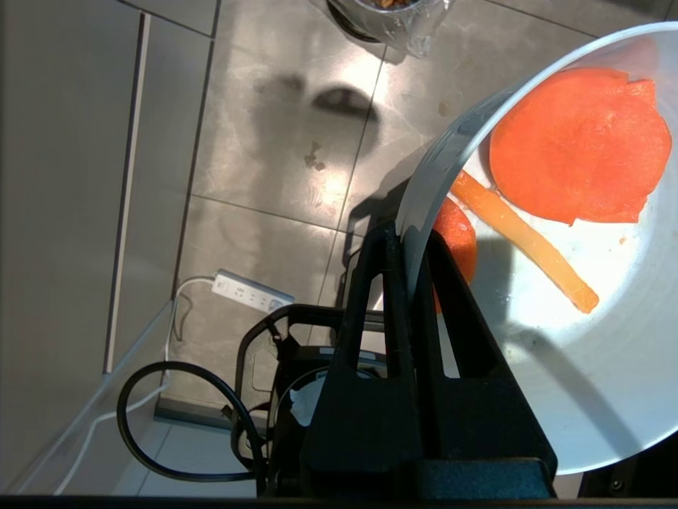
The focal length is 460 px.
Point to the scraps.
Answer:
(578, 144)

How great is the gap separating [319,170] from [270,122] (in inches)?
6.17

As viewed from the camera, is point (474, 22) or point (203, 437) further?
point (203, 437)

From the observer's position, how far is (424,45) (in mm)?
788

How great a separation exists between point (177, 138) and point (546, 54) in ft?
2.71

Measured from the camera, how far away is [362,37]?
40.40 inches

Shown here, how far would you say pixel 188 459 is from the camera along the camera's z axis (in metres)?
1.18

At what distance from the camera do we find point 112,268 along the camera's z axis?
2.399ft

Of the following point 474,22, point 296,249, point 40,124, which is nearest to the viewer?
point 40,124

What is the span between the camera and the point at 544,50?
1.03 meters

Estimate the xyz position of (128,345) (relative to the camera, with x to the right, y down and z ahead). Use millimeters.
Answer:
(-403, 175, 905)

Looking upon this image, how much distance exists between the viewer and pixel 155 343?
1.08 m

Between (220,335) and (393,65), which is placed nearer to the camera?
(393,65)

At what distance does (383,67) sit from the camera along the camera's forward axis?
1048 millimetres

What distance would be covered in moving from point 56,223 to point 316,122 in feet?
2.22

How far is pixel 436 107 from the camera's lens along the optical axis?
1.08 meters

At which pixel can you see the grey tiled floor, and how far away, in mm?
(278,163), 1126 mm

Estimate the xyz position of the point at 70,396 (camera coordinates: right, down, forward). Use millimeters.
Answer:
(-389, 207, 686)

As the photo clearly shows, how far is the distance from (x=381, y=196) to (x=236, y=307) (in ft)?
1.61
